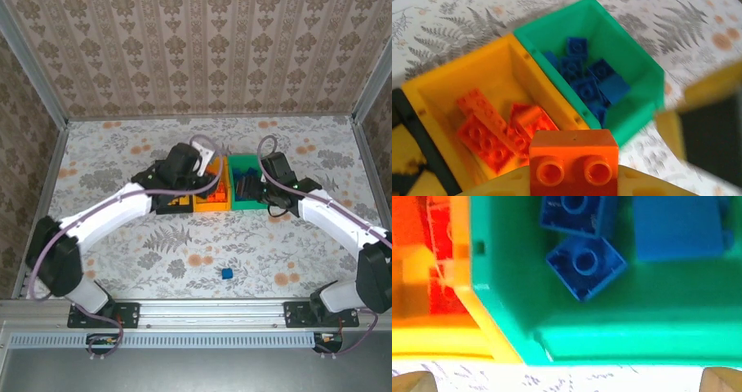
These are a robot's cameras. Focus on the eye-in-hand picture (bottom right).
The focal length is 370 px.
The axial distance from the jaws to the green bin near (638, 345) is 0.062 m.
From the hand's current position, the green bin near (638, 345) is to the right.
